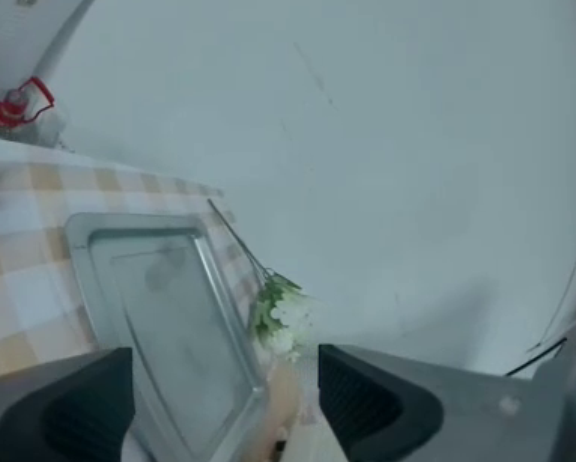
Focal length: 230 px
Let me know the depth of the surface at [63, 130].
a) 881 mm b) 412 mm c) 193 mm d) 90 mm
b
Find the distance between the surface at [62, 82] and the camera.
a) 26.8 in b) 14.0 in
b
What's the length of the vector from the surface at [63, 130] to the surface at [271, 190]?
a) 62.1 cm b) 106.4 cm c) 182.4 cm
a
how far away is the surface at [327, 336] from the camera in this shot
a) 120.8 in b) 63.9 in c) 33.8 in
c
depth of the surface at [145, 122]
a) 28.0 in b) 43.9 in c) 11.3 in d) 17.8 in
d
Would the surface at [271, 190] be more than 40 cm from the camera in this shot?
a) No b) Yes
b
